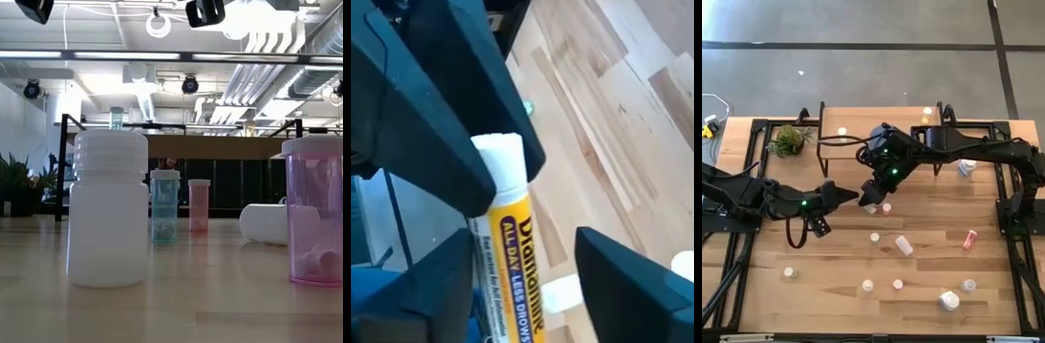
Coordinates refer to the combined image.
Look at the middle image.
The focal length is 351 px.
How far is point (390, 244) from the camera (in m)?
2.28
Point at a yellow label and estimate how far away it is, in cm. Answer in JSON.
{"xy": [510, 284], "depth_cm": 9.9}
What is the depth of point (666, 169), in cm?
35.0
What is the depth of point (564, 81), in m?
0.43
